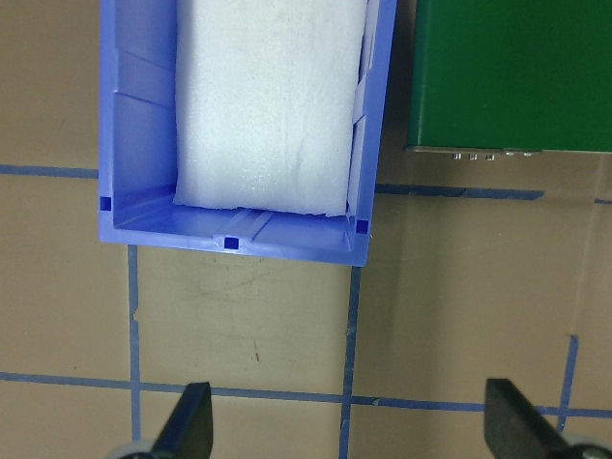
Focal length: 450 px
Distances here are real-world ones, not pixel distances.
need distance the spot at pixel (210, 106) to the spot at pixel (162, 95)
Close to 1.7 inches.
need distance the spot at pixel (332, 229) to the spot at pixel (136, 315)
Close to 9.7 inches.
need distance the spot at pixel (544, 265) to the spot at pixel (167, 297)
Close to 15.8 inches.
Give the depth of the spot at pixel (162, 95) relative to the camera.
I'd say 15.5 inches.
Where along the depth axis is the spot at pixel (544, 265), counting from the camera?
It's 18.3 inches away.
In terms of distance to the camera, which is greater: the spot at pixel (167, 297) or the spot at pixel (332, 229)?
It's the spot at pixel (167, 297).
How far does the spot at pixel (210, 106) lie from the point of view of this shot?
The camera is 16.3 inches from the spot at pixel (210, 106).
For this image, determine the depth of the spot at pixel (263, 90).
About 16.1 inches from the camera.
